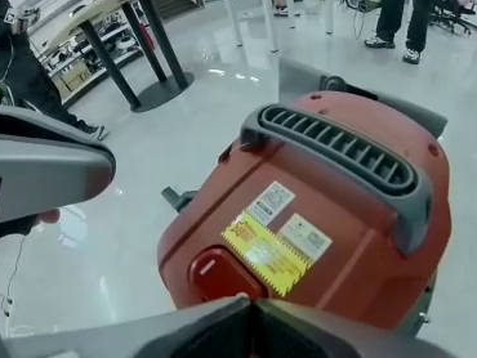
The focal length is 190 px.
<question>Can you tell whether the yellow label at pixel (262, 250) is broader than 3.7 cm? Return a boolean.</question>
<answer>False</answer>
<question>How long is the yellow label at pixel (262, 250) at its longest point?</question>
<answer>5.8 cm</answer>
